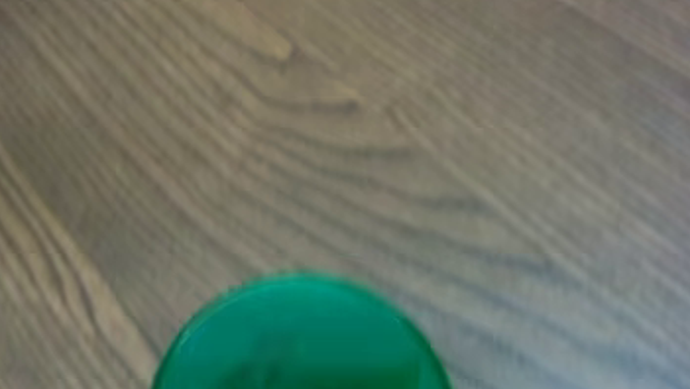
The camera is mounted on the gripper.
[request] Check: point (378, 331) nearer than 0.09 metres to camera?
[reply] no
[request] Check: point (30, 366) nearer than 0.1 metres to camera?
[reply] no
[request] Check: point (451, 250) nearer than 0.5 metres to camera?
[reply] yes
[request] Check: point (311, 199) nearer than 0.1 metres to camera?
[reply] no
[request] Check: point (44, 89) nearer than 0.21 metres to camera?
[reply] no
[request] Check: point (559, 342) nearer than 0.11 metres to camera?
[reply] no
